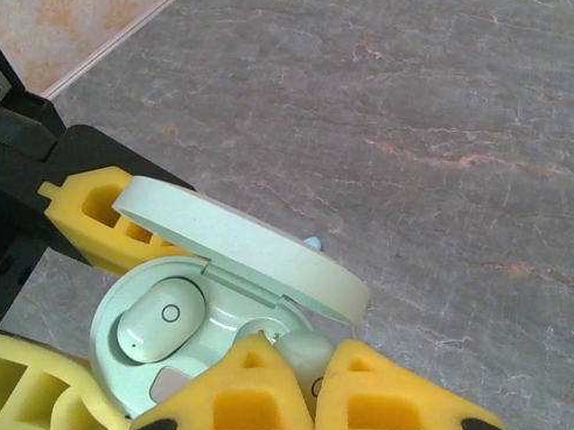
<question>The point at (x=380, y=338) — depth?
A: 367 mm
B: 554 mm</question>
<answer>A</answer>
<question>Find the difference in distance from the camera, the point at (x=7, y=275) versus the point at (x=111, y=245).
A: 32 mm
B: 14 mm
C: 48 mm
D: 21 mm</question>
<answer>A</answer>
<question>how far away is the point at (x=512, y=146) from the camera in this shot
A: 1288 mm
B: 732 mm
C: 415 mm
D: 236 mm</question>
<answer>C</answer>
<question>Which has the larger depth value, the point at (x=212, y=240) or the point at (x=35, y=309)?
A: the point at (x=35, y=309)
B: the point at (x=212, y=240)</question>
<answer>A</answer>
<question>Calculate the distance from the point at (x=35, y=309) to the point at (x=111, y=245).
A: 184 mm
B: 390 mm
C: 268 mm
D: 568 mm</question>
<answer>B</answer>
